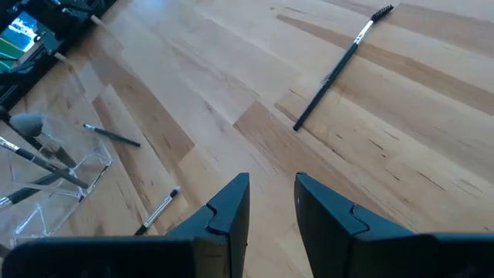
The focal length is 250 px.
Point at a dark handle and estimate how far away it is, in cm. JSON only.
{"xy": [350, 51], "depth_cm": 24.5}
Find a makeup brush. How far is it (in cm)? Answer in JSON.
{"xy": [383, 11], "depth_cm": 24.8}
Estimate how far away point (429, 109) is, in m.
0.198
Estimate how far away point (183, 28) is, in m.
0.385
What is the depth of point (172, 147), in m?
0.293
